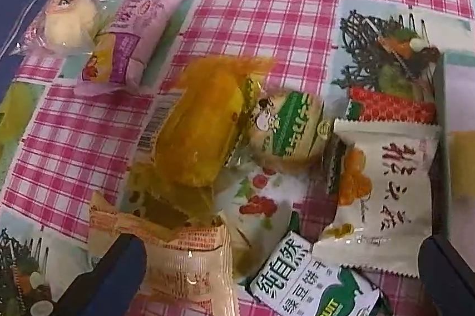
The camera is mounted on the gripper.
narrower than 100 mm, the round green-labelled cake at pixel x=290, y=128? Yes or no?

Yes

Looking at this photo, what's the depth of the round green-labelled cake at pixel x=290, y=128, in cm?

Roughly 20.8 cm

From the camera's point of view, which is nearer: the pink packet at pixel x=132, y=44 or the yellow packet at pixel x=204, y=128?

The yellow packet

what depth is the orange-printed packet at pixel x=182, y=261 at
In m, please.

Roughly 0.159 m

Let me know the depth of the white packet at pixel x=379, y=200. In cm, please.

Roughly 17.3 cm

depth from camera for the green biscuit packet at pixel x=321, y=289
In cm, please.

Roughly 16.3 cm

